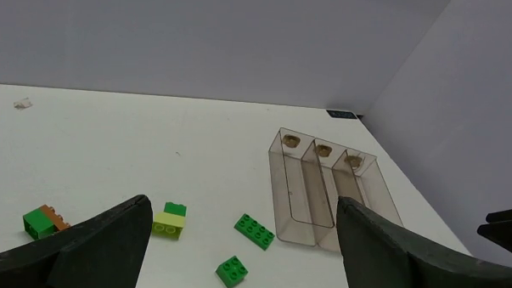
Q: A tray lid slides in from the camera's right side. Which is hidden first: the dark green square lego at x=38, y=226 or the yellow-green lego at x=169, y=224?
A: The yellow-green lego.
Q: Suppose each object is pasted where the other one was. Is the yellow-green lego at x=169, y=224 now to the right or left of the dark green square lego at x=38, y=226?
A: Left.
